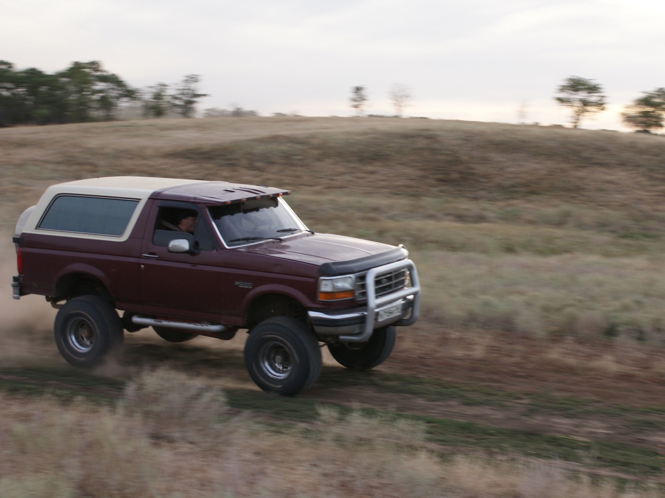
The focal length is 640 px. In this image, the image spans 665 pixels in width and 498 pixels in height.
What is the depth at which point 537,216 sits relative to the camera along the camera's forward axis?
19688 millimetres

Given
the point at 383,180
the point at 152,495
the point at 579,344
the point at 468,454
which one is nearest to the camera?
the point at 152,495

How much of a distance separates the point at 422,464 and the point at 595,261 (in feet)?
36.4

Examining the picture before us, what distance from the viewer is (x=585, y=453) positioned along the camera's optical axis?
206 inches

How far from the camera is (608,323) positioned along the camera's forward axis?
31.9ft

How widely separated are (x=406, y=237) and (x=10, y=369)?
35.6ft

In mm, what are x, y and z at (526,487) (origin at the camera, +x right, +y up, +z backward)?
(1310, -1610, -4309)

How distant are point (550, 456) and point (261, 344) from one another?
295 cm

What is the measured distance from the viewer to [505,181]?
77.3 feet

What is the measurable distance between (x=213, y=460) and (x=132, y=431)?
86 cm

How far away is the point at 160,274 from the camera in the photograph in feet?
23.4

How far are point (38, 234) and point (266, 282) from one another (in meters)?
3.23

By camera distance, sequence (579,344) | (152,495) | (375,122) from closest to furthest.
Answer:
(152,495) → (579,344) → (375,122)

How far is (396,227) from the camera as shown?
17484 mm

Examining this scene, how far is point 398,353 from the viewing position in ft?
28.5

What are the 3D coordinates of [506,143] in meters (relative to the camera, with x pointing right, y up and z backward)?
(7.67, 4.64, -28.12)

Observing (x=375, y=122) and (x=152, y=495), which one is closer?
(x=152, y=495)

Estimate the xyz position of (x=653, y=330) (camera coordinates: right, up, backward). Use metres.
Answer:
(4.73, -1.20, -9.45)

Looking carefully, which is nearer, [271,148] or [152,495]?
[152,495]

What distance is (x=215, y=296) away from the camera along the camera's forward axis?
6.87m

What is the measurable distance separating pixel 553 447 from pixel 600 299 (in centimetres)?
614

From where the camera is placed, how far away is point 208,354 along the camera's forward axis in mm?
8688

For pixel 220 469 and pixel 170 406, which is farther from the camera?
pixel 170 406
